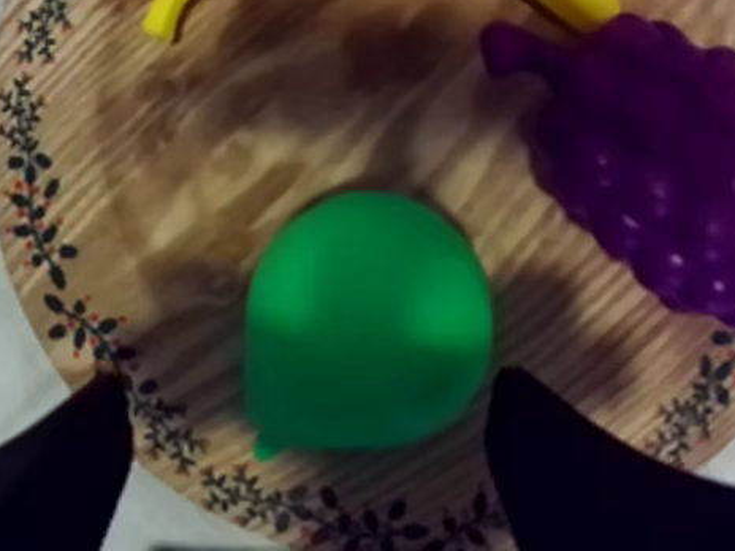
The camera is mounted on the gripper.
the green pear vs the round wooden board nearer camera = green pear
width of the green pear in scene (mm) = 59
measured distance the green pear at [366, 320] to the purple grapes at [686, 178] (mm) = 82
